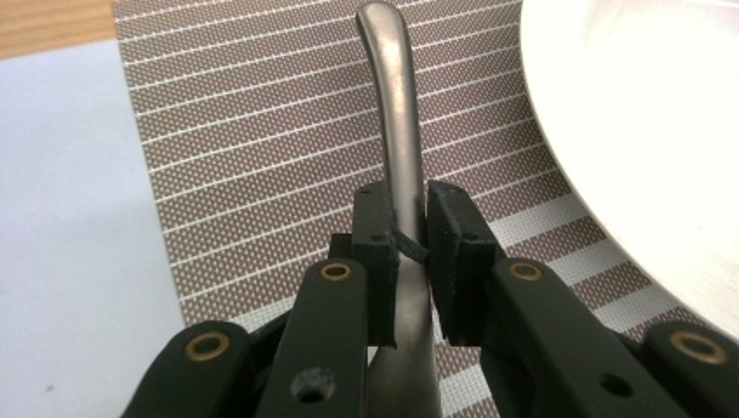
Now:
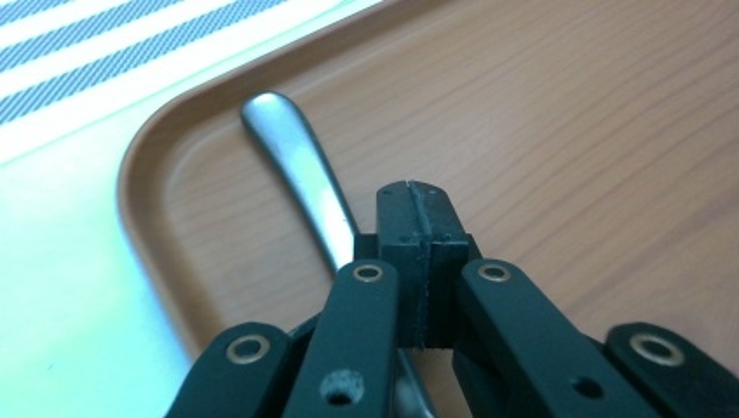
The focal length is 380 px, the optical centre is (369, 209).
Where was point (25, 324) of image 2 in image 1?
out of view
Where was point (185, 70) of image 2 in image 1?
out of view
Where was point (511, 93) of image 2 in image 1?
out of view
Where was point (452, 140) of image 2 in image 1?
out of view
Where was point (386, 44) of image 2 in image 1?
out of view
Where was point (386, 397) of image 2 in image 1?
on the gripper
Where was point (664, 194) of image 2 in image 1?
out of view
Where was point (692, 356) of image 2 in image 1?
on the gripper
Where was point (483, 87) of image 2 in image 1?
out of view
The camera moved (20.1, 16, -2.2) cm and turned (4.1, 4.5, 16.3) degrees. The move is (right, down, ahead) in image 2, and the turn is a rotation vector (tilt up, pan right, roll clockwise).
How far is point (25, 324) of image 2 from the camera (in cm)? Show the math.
Match in image 1: out of view, so can't triangulate
Estimated depth ≈ 10.1 cm
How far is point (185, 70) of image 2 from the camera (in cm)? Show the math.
Match in image 1: out of view, so can't triangulate
Estimated depth ≈ 13.8 cm
